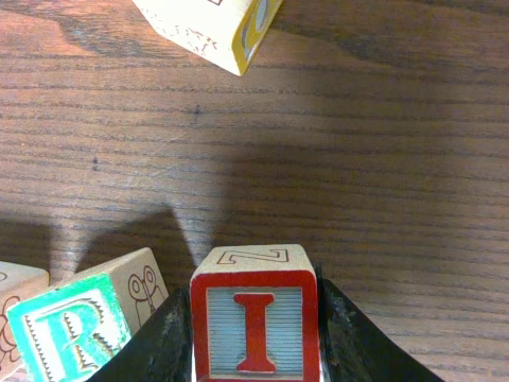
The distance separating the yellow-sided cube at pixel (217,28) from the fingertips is 0.07 meters.
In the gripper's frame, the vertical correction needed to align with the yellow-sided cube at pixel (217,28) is 0.07 meters up.
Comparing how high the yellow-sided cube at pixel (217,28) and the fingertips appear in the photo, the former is higher.
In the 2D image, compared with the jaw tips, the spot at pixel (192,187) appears higher.
